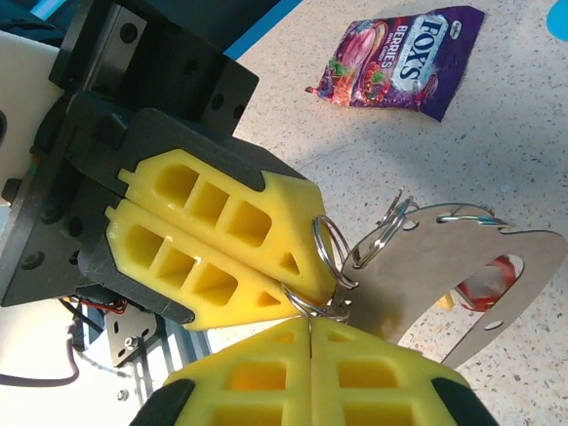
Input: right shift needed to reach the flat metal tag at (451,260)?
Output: Yes
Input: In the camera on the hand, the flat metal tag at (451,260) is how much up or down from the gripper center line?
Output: Up 0.008 m
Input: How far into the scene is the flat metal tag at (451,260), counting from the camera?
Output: 0.108 m
